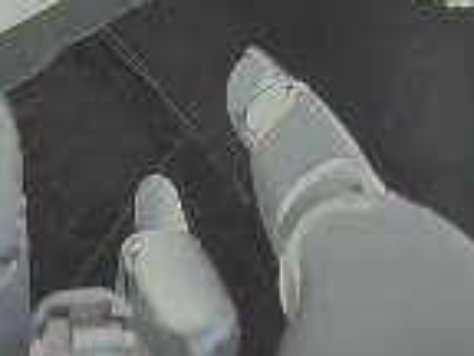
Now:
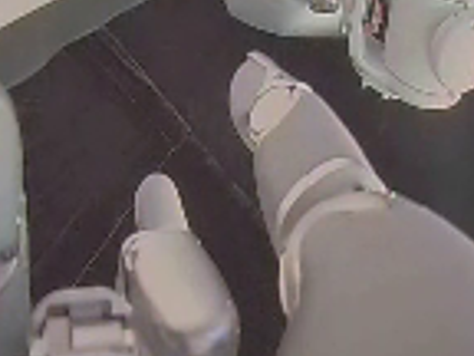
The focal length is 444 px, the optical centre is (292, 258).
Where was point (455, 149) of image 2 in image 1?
[459, 145]
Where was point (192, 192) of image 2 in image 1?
[194, 190]
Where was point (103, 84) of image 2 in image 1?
[107, 83]
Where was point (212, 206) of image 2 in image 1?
[214, 203]
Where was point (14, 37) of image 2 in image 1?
[23, 37]
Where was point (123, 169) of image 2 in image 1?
[127, 166]
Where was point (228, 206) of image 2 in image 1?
[231, 203]
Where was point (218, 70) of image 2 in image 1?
[218, 69]
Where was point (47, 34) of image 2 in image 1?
[54, 34]
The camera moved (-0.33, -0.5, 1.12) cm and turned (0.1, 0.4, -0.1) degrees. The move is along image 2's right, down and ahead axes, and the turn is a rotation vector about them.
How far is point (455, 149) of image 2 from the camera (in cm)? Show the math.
In image 1: (459, 145)
Lens distortion: too large to triangulate
Depth by eye ~ 107.6 cm
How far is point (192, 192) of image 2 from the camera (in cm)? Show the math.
In image 1: (194, 190)
Lens distortion: too large to triangulate
Depth by eye ~ 87.2 cm
